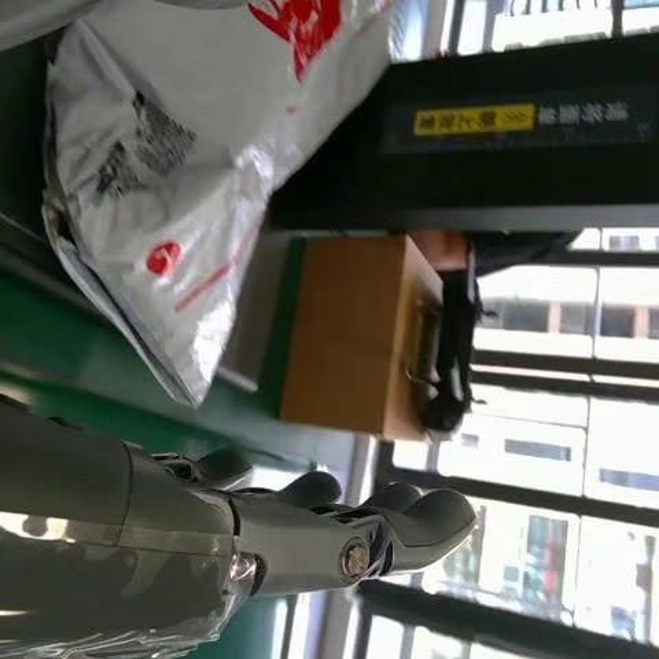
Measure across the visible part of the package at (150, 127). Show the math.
Real span ≈ 13.0 cm
Edge pixels: (47, 71), (272, 194)
Span in the image = √((272 - 47)² + (194 - 71)²) = 256 px
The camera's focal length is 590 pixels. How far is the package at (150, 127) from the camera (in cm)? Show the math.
Depth = focal length × real span / span in the image = 590 × 13.0 / 256 = 30.0 cm
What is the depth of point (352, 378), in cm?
61.3
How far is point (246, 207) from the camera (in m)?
0.331
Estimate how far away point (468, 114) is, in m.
0.475
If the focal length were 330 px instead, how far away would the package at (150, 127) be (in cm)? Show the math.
Depth = focal length × real span / span in the image = 330 × 13.0 / 256 = 16.8 cm
